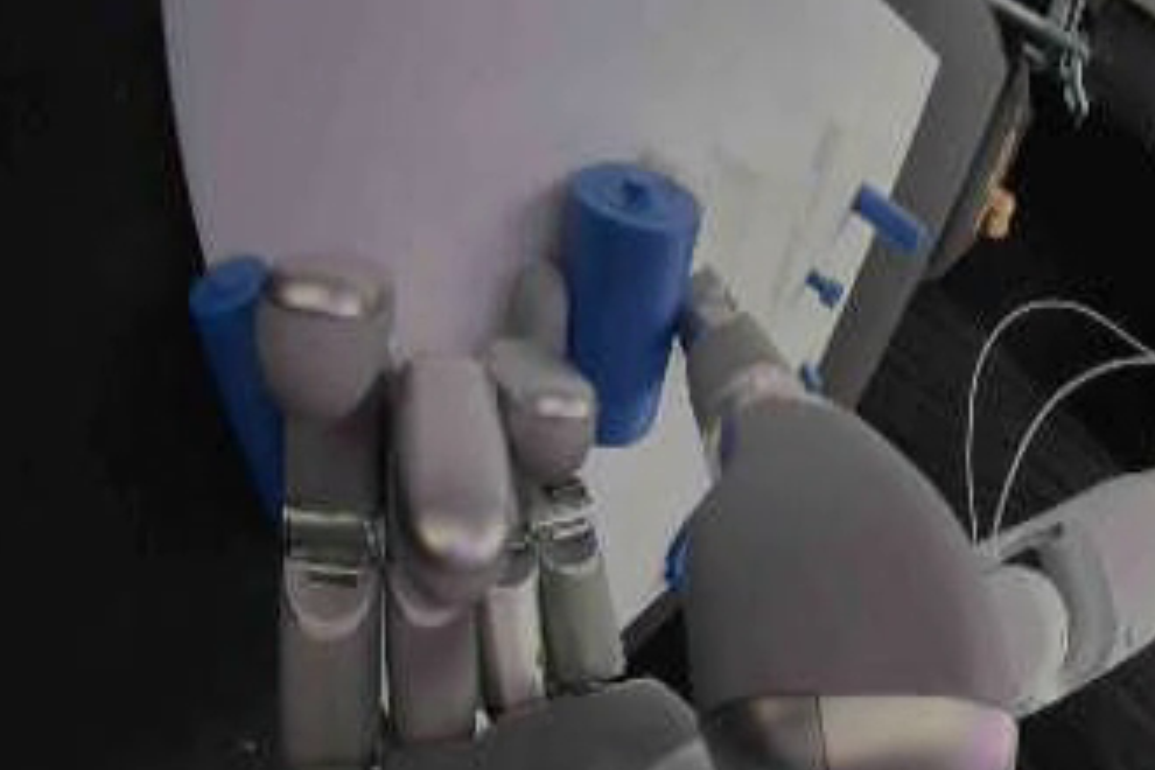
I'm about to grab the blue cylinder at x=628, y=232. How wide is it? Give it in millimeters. 28 mm
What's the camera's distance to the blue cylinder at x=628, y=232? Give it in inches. 4.1 in
